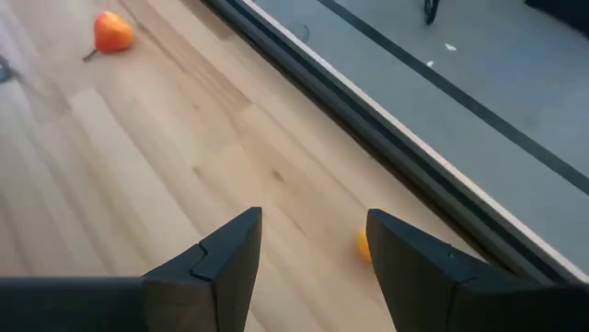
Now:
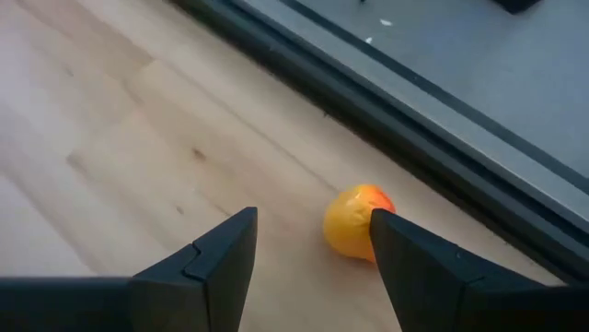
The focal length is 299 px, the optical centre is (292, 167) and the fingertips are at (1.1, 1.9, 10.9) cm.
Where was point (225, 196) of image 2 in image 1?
[294, 209]
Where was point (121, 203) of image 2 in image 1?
[226, 204]
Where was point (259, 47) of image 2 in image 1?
[325, 99]
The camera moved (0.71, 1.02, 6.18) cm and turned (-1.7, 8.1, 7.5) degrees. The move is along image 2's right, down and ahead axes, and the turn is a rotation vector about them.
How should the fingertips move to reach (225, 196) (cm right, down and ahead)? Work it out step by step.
Match in image 1: (294, 209)
Lens distortion: small
Without the rotation = (294, 209) rotated by (1.7, -8.1, -7.5) degrees = (257, 202)
Disparity in x = 257 - 225 = 32 px
Pixels from centre = 257 - 292 = -35 px
Depth = (focal length * move right - pixels from centre * move ahead) / disparity = (299 * 0.71 - (-35) * 6.18) / 32 = (212.29 - (-216.3)) / 32 = 428.59 / 32 = 13.4 cm
Right of the camera = (x - centre x) * depth / focal length = (225 - 292) * 13.4 / 299 = -3.0 cm
Down from the camera = (y - centre y) * depth / focal length = (196 - 167) * 13.4 / 299 = 1.3 cm
From the fingertips = (right, down, depth) - fingertips = (-3.0, 1.3, 13.4) - (1.1, 1.9, 10.9) = (-4.1, -0.6, 2.5) cm
Would the fingertips close on that exact spot? no
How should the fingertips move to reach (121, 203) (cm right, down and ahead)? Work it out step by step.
Match in image 1: (226, 204)
Lens distortion: small
Without the rotation = (226, 204) rotated by (1.7, -8.1, -7.5) degrees = (186, 208)
Disparity in x = 186 - 121 = 65 px
Pixels from centre = 186 - 292 = -106 px
Depth = (focal length * move right - pixels from centre * move ahead) / disparity = (299 * 0.71 - (-106) * 6.18) / 65 = (212.29 - (-655.08)) / 65 = 867.37 / 65 = 13.3 cm
Right of the camera = (x - centre x) * depth / focal length = (121 - 292) * 13.3 / 299 = -7.6 cm
Down from the camera = (y - centre y) * depth / focal length = (203 - 167) * 13.3 / 299 = 1.6 cm
From the fingertips = (right, down, depth) - fingertips = (-7.6, 1.6, 13.3) - (1.1, 1.9, 10.9) = (-8.7, -0.3, 2.4) cm
Would the fingertips close on that exact spot? no
